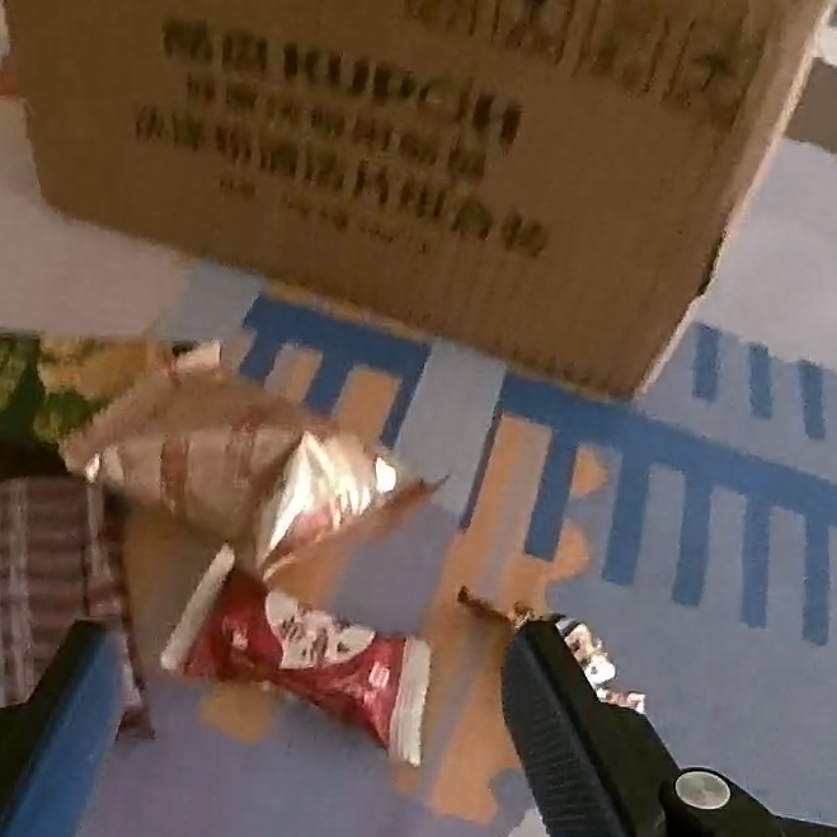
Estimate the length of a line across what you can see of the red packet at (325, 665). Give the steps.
Real size ≈ 5.8 cm
Endpoints: (205, 615), (424, 707)
Apparent size = sqrt((424 - 205)^2 + (707 - 615)^2) = 238 px
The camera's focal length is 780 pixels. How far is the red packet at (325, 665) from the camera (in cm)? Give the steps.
Distance from the camera = focal length * real size / apparent size = 780 * 5.8 / 238 = 19.0 cm
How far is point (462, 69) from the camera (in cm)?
17.4
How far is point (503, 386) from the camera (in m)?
0.25
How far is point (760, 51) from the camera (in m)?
0.14
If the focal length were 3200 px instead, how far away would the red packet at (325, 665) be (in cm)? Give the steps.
Distance from the camera = focal length * real size / apparent size = 3200 * 5.8 / 238 = 78.0 cm
